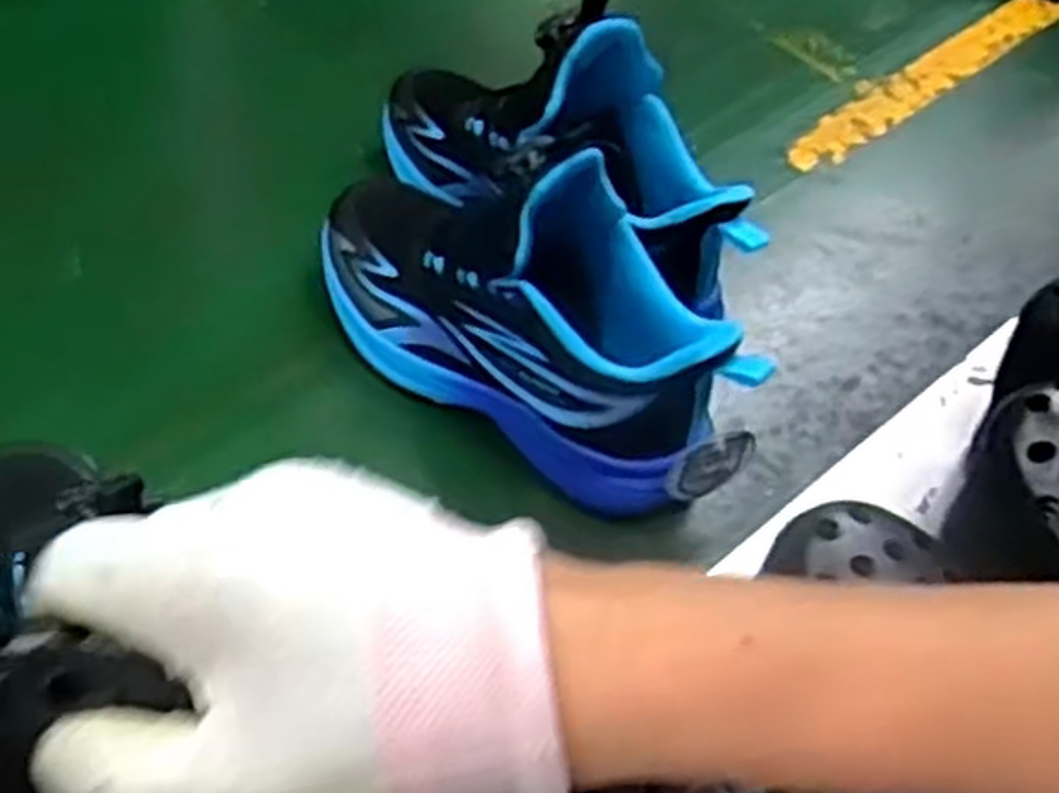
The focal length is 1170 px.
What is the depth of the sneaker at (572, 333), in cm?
59.7
